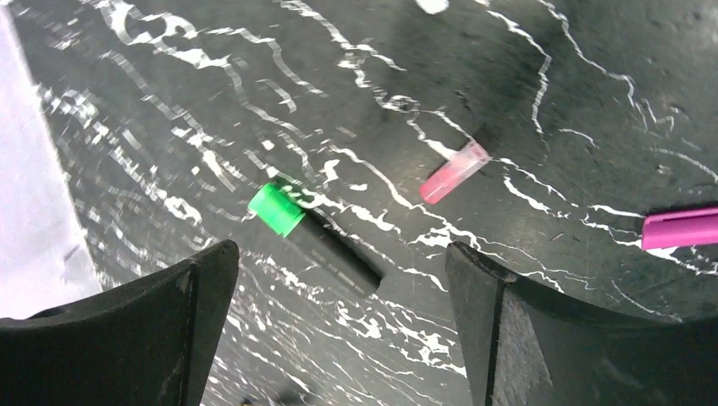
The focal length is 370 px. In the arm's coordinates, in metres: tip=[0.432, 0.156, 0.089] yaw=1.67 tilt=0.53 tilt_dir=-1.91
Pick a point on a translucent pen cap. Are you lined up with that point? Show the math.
Translucent pen cap: pixel (470, 160)
Where the gripper would land: (408, 165)
Offset right in the picture ~ 0.034 m
Offset up in the picture ~ 0.017 m
Picture right, in the arm's axes = (cos(yaw), sin(yaw)) = (cos(1.67), sin(1.67)) = (-0.099, 0.995)
Picture up, in the arm's axes = (-sin(yaw), cos(yaw)) = (-0.995, -0.099)
Move = offset right * picture right + offset up * picture up = 0.034 * (-0.099, 0.995) + 0.017 * (-0.995, -0.099) = (-0.020, 0.032) m
New position = tip + move = (0.432, 0.156) + (-0.020, 0.032) = (0.412, 0.188) m
Distance to move = sqrt((-0.020)**2 + 0.032**2) = 0.038 m
Lined up (within 0.02 m)? 0.038 >= 0.02, so no
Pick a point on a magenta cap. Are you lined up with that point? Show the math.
Magenta cap: pixel (682, 228)
Where the gripper would land: (408, 165)
Offset right in the picture ~ 0.122 m
Offset up in the picture ~ 0.008 m, after correcting for the viewing angle (in raw pixels, the point is below the landing spot)
Picture right, in the arm's axes = (cos(yaw), sin(yaw)) = (cos(1.67), sin(1.67)) = (-0.099, 0.995)
Picture up, in the arm's axes = (-sin(yaw), cos(yaw)) = (-0.995, -0.099)
Move = offset right * picture right + offset up * picture up = 0.122 * (-0.099, 0.995) + 0.008 * (-0.995, -0.099) = (-0.020, 0.121) m
New position = tip + move = (0.432, 0.156) + (-0.020, 0.121) = (0.412, 0.277) m
Distance to move = sqrt((-0.020)**2 + 0.121**2) = 0.123 m
Lined up (within 0.02 m)? 0.123 >= 0.02, so no
